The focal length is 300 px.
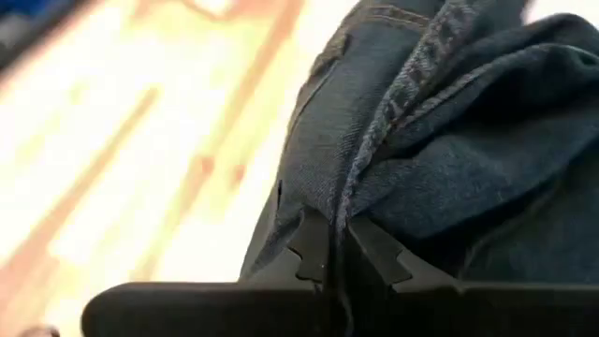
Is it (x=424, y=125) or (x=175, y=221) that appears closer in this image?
(x=424, y=125)

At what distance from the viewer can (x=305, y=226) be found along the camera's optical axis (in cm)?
8.8

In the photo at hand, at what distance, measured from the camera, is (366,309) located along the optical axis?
0.225ft

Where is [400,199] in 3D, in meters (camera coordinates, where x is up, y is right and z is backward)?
(-0.010, 0.033, -0.104)

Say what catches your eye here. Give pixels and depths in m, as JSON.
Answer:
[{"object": "dark greenish-black denim jeans", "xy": [440, 149], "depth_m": 0.111}]

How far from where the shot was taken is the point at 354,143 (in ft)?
0.34

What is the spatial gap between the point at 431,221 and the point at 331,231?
0.137 ft

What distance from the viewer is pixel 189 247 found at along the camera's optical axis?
1.257 feet

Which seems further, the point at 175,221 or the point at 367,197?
the point at 175,221

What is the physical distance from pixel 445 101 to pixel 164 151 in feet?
1.31

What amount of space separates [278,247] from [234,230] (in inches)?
12.33

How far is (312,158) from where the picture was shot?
0.11 metres

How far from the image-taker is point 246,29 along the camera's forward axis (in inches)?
21.11

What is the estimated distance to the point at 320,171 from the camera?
0.10 meters

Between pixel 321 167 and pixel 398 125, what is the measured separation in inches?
1.30

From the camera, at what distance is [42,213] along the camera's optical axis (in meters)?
0.38

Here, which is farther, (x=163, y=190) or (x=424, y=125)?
(x=163, y=190)

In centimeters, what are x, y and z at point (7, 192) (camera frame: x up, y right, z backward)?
(-2.6, -37.3, -37.9)
